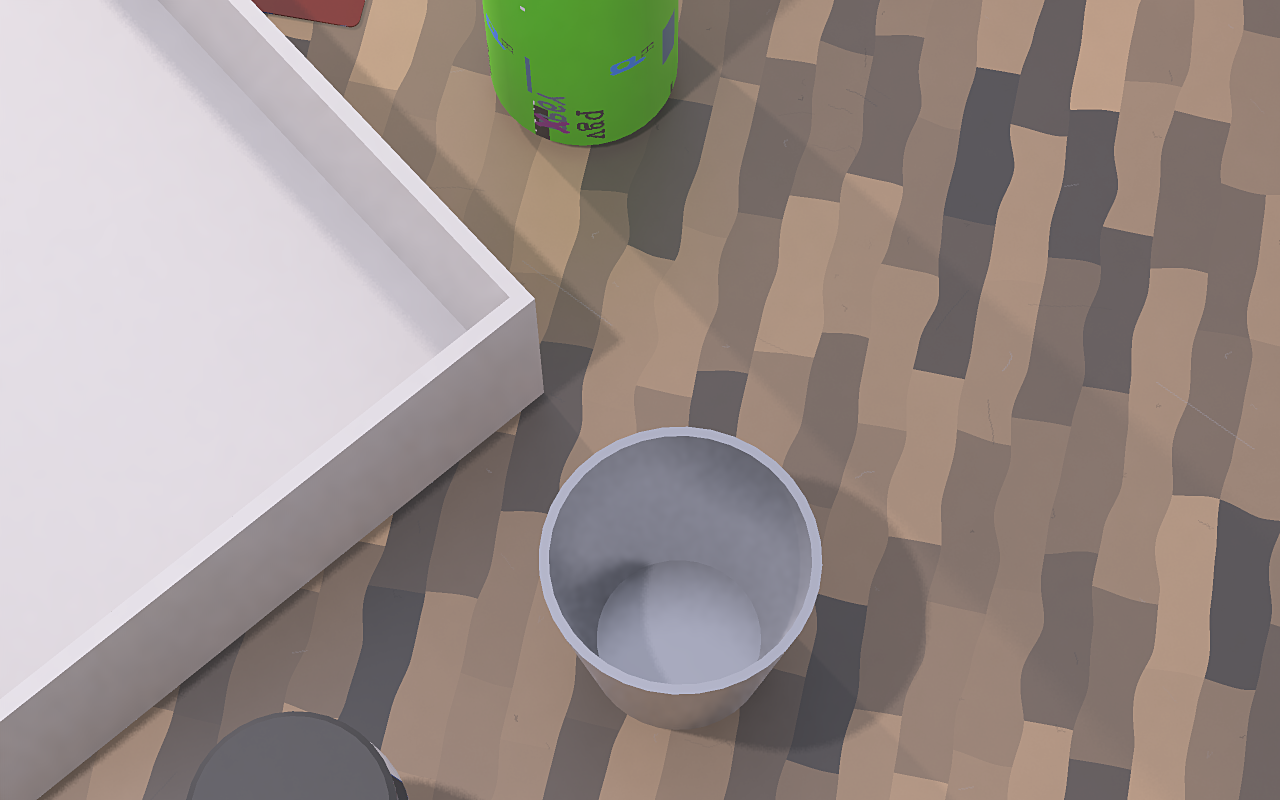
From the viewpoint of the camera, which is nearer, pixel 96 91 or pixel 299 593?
pixel 299 593

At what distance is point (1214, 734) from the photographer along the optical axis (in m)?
0.908

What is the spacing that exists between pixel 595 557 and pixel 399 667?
7.6 centimetres

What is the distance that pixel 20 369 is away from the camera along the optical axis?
95.6 cm

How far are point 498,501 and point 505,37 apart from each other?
152mm

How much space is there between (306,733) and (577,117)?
0.259 m

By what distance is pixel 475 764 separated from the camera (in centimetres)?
90.6

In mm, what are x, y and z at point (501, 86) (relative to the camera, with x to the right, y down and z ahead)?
(-47, -107, 976)

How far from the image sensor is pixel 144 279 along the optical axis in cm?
96.8

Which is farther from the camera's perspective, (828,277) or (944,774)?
(828,277)

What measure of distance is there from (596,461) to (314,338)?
145mm

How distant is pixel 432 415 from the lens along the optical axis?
89.8 centimetres

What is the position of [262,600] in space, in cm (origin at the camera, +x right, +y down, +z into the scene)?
(-12.0, 6.4, 91.3)

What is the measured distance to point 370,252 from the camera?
97.2 cm

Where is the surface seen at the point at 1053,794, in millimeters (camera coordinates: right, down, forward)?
(130, 124, 901)

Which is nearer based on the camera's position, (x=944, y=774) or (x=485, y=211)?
(x=944, y=774)

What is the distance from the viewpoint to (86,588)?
0.926 meters

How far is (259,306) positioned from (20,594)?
12.5 cm

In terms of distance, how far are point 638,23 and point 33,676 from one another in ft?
0.921

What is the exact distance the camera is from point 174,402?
3.120 feet

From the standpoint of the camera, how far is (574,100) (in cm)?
95.4
